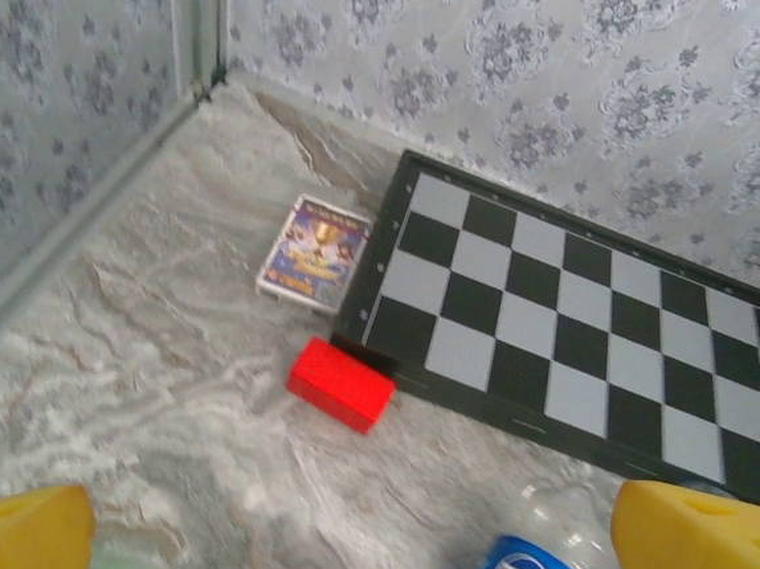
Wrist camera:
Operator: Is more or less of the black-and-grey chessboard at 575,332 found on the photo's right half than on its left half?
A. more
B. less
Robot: A. more
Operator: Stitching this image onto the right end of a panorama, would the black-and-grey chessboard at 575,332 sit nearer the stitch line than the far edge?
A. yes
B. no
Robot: B. no
